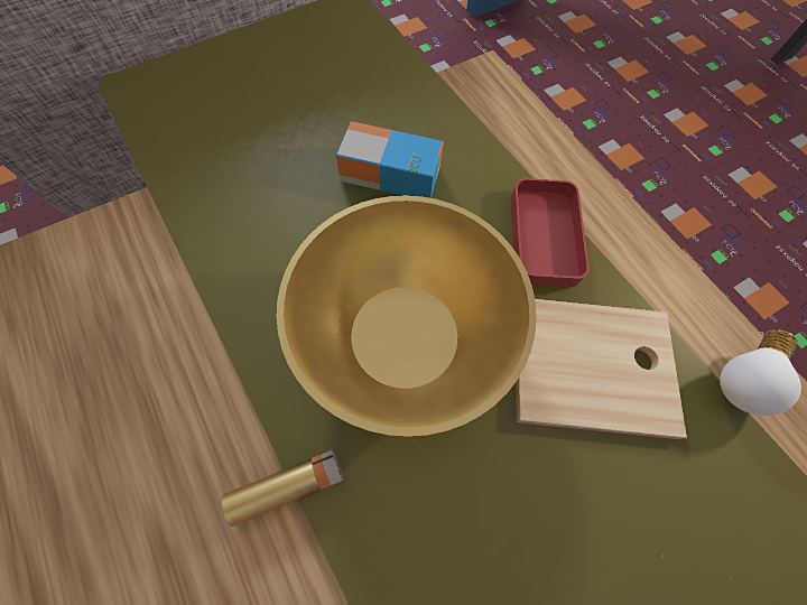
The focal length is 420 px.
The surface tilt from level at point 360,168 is 90°.
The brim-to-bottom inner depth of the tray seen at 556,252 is 13mm.
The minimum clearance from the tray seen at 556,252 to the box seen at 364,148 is 61mm.
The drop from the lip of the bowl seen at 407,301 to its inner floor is 58mm.
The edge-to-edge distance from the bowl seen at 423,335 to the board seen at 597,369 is 27mm.
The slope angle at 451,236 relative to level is 68°.
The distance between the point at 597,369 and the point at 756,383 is 85mm.
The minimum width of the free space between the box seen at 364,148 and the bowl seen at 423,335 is 51mm.
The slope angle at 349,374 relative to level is 49°.
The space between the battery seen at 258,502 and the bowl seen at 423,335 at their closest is 31mm.
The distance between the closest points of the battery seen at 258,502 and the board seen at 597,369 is 112mm.
